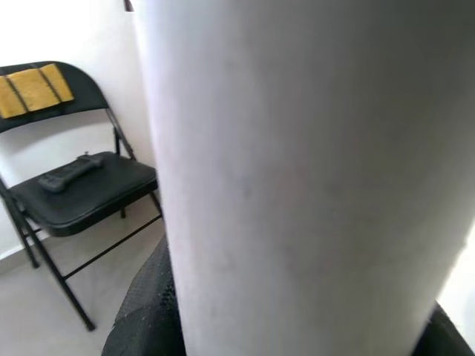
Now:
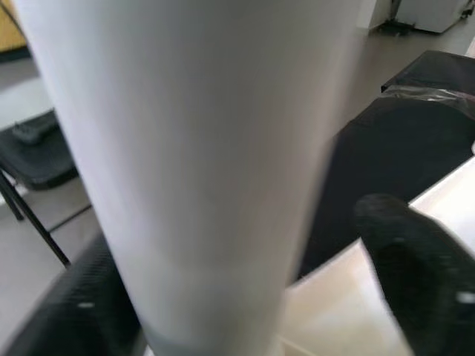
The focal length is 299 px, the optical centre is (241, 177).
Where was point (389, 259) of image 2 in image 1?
on the gripper
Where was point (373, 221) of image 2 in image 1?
on the gripper
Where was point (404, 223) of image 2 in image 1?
on the gripper
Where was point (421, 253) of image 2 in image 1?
on the gripper
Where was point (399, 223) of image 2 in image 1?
on the gripper
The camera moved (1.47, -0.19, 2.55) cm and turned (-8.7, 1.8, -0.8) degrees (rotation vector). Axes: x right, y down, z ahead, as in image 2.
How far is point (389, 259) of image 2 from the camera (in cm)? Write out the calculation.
In image 1: it moves with the camera, so can't triangulate
Estimated depth ≈ 7.5 cm
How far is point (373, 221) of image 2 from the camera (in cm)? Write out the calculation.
In image 1: it moves with the camera, so can't triangulate
Estimated depth ≈ 8.4 cm
